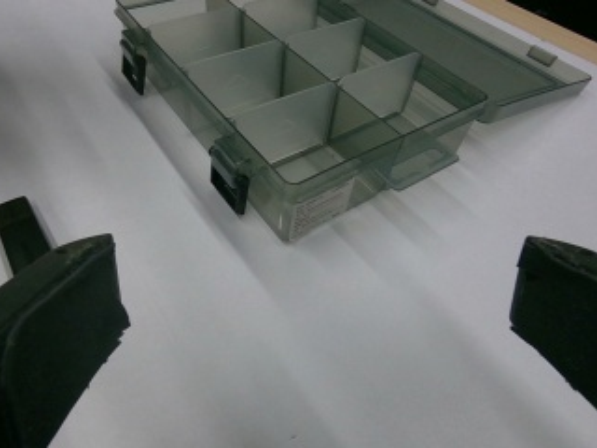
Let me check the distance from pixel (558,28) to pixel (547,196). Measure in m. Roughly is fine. 0.29
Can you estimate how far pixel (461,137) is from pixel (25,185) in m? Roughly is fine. 0.23
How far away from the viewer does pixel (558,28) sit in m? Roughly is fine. 0.42
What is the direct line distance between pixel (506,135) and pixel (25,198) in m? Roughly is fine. 0.28
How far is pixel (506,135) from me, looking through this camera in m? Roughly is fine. 0.26
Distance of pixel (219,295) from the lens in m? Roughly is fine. 0.17
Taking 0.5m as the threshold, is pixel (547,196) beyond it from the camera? No.
